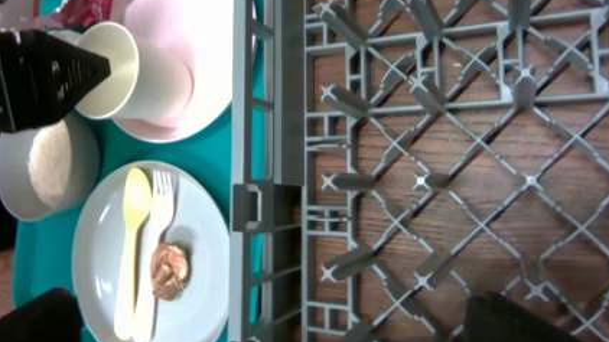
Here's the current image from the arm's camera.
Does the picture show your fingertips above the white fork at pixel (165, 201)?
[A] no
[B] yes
[A] no
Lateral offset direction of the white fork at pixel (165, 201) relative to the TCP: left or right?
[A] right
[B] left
[B] left
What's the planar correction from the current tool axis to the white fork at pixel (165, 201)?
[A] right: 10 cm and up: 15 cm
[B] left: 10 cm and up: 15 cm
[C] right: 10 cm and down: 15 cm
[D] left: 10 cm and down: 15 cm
[D] left: 10 cm and down: 15 cm
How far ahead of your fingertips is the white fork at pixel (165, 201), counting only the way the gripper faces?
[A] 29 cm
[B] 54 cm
[A] 29 cm
